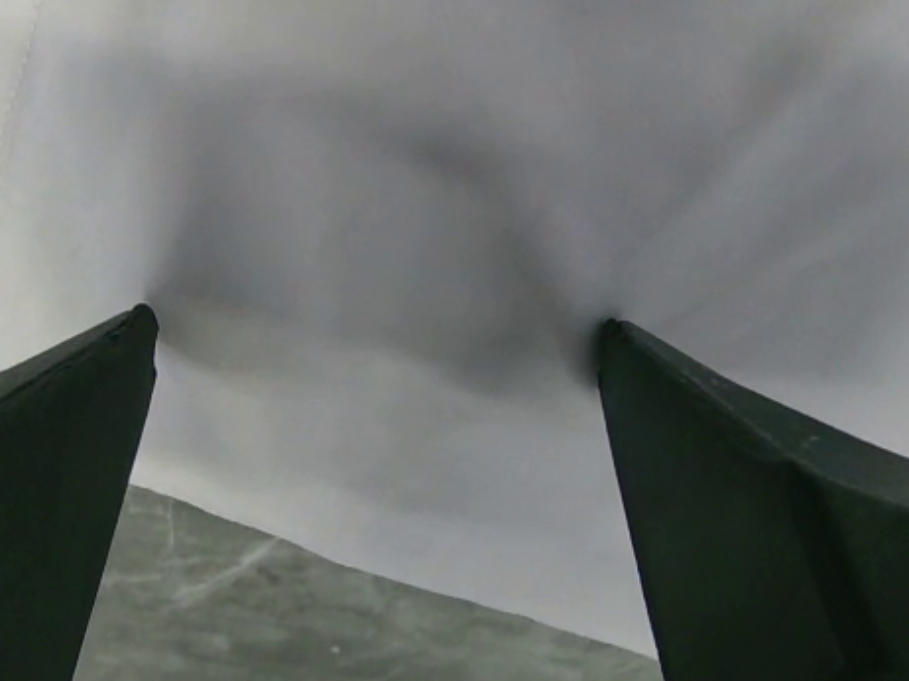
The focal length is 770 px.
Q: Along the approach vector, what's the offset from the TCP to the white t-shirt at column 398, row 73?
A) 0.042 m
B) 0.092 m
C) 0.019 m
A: C) 0.019 m
